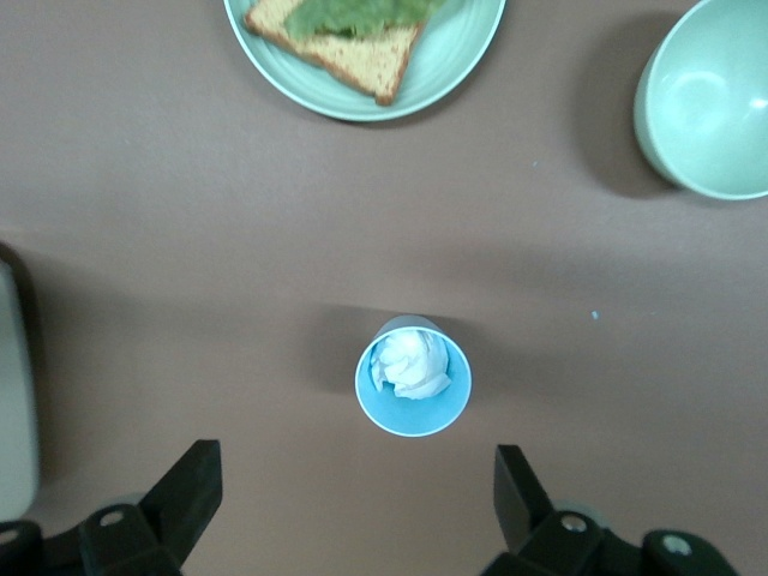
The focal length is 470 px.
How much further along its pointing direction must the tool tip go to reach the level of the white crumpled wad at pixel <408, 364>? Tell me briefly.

18.4 centimetres or so.

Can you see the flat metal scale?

No.

